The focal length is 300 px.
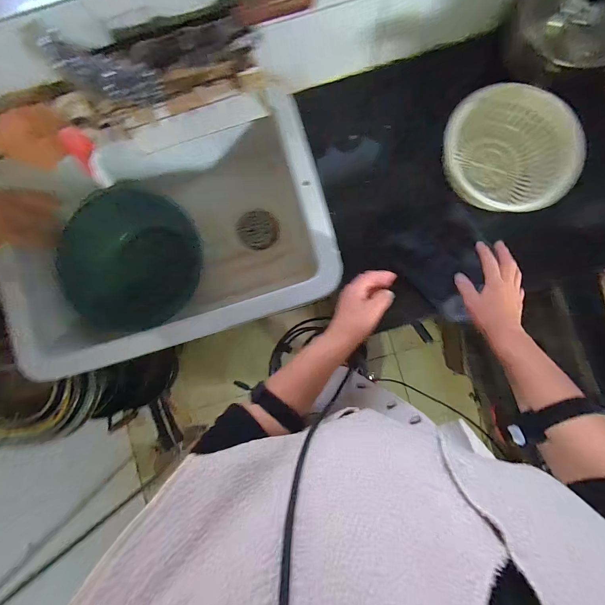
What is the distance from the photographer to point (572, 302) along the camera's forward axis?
52.6cm

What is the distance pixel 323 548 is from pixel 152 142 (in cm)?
60.7

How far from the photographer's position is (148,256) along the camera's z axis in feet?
2.56

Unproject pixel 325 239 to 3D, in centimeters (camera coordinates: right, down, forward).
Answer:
(4.2, -11.2, 51.5)

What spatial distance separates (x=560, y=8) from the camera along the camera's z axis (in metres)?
0.45

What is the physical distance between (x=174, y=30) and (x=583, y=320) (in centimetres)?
80.3

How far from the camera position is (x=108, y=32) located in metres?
0.38

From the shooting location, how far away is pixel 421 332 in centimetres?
106.3

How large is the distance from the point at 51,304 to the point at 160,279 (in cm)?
24.3

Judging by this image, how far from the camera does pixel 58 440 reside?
0.79 meters

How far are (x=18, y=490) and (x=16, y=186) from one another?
28.81 inches

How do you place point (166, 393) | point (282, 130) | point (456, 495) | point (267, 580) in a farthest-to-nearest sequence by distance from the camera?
point (166, 393)
point (282, 130)
point (456, 495)
point (267, 580)

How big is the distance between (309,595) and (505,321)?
411 mm

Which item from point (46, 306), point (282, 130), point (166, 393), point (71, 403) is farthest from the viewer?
point (166, 393)

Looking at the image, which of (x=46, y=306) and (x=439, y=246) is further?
(x=46, y=306)

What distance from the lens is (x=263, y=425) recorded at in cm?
34.5

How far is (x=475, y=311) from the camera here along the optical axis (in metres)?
0.44

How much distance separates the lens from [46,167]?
536 millimetres

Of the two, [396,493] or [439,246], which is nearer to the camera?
[396,493]

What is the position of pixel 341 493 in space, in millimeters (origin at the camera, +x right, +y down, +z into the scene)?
(28, 131, 207)

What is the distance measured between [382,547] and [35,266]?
0.73 metres

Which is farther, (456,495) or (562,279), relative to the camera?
(562,279)

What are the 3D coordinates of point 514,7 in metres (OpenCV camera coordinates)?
(0.363, -0.505, 0.473)
